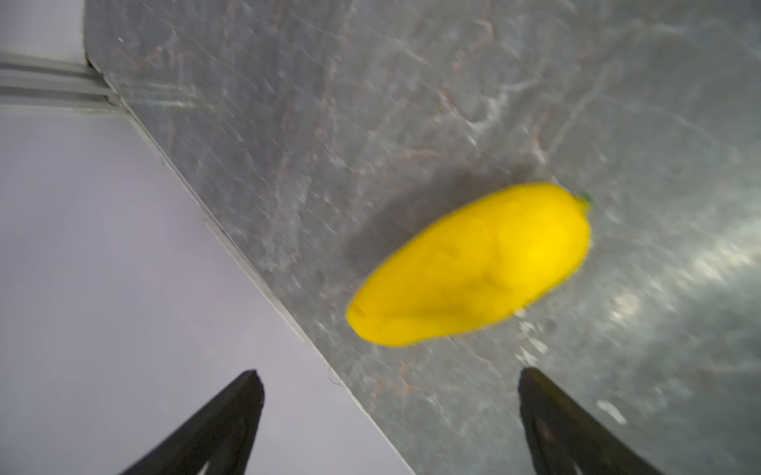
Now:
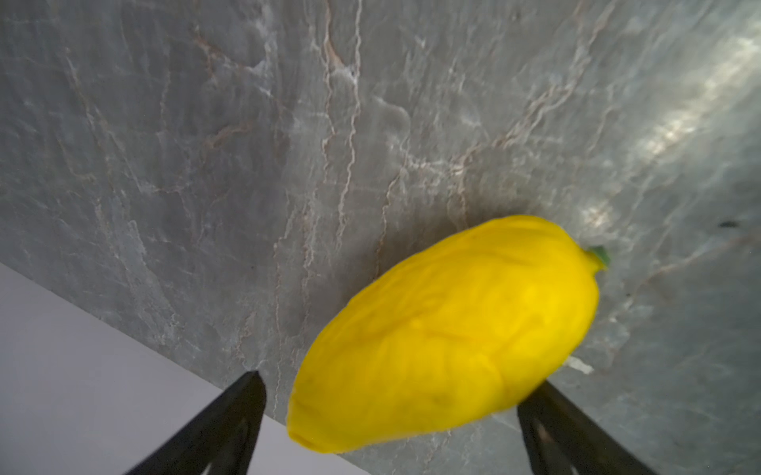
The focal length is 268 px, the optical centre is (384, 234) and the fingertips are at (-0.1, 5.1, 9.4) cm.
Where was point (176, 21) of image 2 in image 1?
[432, 75]
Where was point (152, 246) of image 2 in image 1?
[312, 199]
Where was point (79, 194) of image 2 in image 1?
[277, 143]
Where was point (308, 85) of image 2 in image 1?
[506, 149]
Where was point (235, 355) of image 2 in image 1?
[328, 302]
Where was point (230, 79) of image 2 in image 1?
[450, 123]
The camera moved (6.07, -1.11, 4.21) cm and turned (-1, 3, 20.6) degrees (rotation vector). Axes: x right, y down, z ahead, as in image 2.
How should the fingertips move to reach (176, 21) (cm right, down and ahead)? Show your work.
Same point in image 1: (432, 75)
Lens distortion: small
Corrected for the turn = (432, 75) rotated by (1, -3, -20.6) degrees = (358, 65)
Parallax in x = 358 − 176 = 182 px
Pixels from centre = 358 − 384 = -26 px
Depth = (focal length × move right − pixels from centre × move ahead) / parallax = (268 × 6.07 − (-26) × 4.21) / 182 = (1626.76 − (-109.46)) / 182 = 1736.22 / 182 = 9.5 cm
Right of the camera ≈ -7.5 cm
Down from the camera ≈ -7.1 cm
Offset = (right, down, depth) − fingertips = (-7.5, -7.1, 9.5) − (-0.1, 5.1, 9.4) = (-7.4, -12.2, 0.1) cm
Between the fingers? no
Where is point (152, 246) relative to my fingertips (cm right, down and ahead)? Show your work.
Same point in image 1: (312, 199)
Lens distortion: small
Corrected for the turn = (312, 199) rotated by (1, -3, -20.6) degrees = (288, 224)
Parallax in x = 288 − 152 = 136 px
Pixels from centre = 288 − 384 = -96 px
Depth = (focal length × move right − pixels from centre × move ahead) / parallax = (268 × 6.07 − (-96) × 4.21) / 136 = (1626.76 − (-404.16)) / 136 = 2030.92 / 136 = 14.9 cm
Right of the camera = (x − centre x) × depth / focal length = (152 − 384) × 14.9 / 268 = -12.9 cm
Down from the camera = (y − centre y) × depth / focal length = (246 − 234) × 14.9 / 268 = 0.7 cm
Offset = (right, down, depth) − fingertips = (-12.9, 0.7, 14.9) − (-0.1, 5.1, 9.4) = (-12.8, -4.4, 5.5) cm
Between the fingers? no
